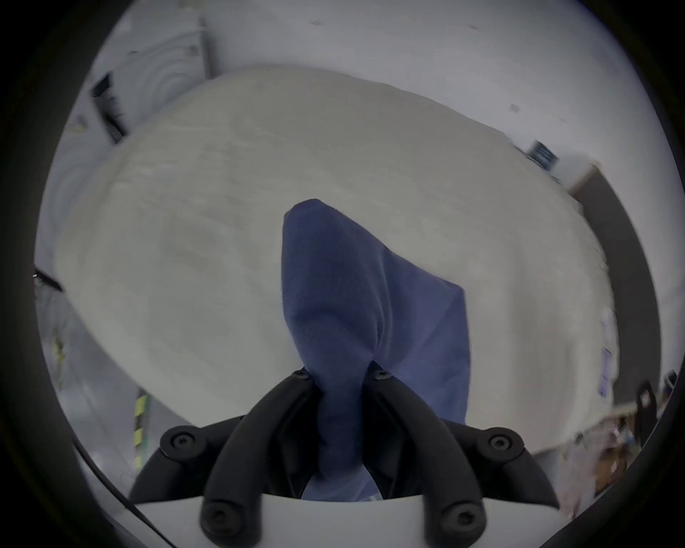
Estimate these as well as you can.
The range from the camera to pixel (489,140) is 492 millimeters.
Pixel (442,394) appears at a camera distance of 196 millimeters.
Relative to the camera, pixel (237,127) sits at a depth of 324 millimeters.
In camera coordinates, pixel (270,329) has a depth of 198 millimeters.
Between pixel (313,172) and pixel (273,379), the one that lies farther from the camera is pixel (313,172).
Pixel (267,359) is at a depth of 186 millimeters.
